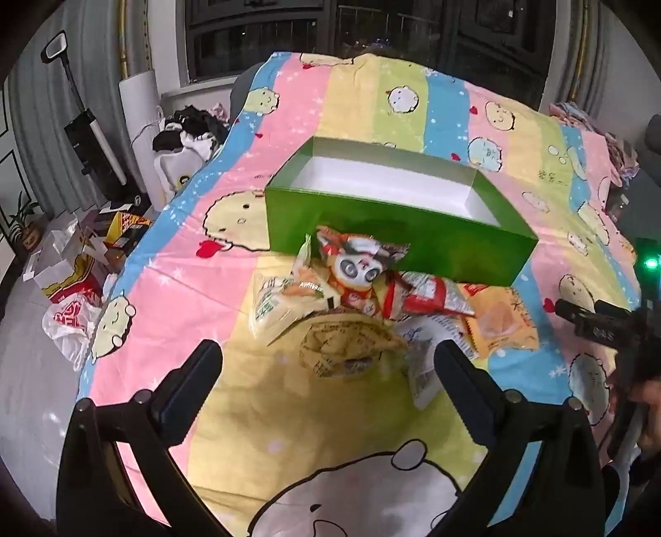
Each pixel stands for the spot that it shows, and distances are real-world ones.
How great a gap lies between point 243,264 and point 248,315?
0.062 meters

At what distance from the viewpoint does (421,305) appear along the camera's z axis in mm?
190

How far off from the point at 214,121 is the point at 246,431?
1.971 ft

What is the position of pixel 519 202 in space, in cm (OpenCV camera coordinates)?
(38.8, -13.9, 40.5)

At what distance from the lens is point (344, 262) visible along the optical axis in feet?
0.637

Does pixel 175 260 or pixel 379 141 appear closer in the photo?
pixel 175 260

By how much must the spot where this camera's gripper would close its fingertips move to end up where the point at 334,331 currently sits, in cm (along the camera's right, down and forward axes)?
(0.2, 0.8, 4.5)

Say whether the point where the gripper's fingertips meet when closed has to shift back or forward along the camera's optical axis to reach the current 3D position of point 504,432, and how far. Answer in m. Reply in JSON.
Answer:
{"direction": "back", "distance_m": 0.082}

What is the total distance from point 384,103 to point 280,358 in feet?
1.851

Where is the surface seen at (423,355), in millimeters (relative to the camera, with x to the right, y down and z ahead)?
(66, 61, 168)

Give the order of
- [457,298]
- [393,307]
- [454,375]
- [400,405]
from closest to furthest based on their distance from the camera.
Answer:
1. [454,375]
2. [400,405]
3. [457,298]
4. [393,307]

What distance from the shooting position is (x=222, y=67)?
84.9cm

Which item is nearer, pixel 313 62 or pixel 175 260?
pixel 175 260

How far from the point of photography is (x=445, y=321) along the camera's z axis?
7.15 inches

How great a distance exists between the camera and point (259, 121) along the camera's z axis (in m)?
0.470

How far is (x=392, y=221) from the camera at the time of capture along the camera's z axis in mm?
211

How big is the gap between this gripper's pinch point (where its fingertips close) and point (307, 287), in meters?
0.064

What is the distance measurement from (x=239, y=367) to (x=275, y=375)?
0.032 meters

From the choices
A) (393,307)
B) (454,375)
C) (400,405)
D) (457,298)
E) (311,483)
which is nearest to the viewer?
(454,375)

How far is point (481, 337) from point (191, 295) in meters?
0.275

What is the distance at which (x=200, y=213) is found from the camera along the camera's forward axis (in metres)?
0.309

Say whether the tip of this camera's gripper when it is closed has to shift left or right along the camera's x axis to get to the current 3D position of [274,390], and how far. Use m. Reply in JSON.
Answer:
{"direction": "left", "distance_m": 0.044}

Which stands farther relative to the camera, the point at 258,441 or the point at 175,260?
the point at 175,260

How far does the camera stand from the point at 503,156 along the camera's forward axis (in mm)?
495

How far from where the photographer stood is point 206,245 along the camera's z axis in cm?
26.2

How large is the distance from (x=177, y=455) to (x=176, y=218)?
0.942 feet

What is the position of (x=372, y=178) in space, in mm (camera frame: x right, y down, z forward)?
(65, -147, 383)
